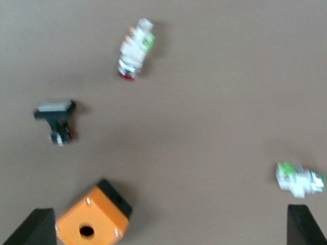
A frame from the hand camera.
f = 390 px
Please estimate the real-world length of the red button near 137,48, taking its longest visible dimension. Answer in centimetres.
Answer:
8 centimetres.
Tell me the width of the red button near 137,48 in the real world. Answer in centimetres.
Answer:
4 centimetres.
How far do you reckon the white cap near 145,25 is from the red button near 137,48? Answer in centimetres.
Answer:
3 centimetres.
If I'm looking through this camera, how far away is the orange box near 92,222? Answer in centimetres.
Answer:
53 centimetres.
